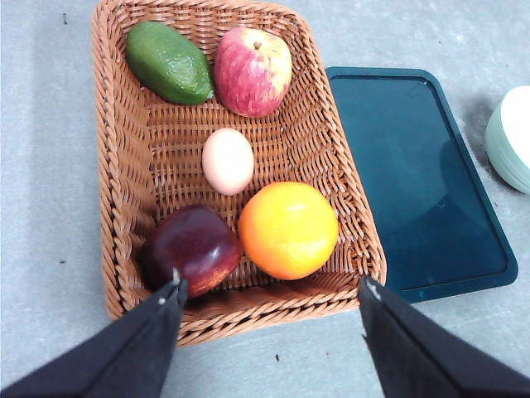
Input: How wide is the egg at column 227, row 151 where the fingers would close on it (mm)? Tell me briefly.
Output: Somewhere near 42 millimeters.
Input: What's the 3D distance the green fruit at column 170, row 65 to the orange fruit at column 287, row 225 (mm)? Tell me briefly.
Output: Just about 170 millimeters.
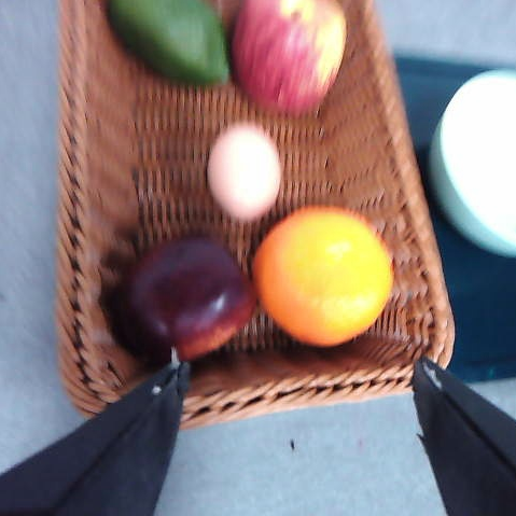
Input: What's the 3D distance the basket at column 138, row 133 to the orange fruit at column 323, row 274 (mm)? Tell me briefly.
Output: Just about 154 millimeters.
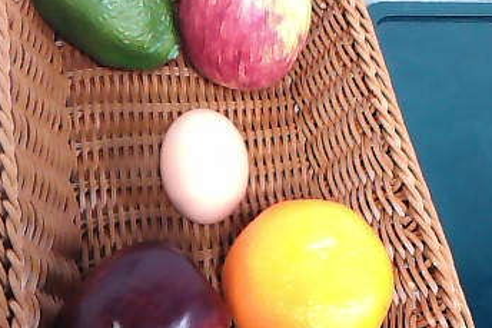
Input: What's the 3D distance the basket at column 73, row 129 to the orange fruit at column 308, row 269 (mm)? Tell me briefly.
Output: Just about 154 millimeters.
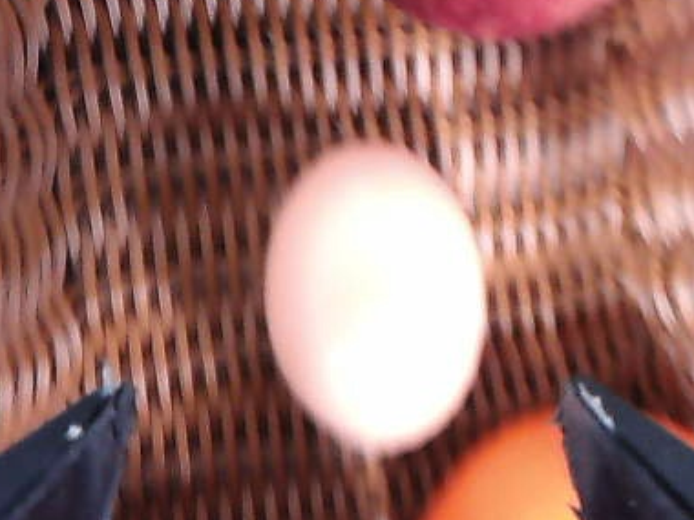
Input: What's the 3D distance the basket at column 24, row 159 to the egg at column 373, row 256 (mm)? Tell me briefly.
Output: Just about 77 millimeters.
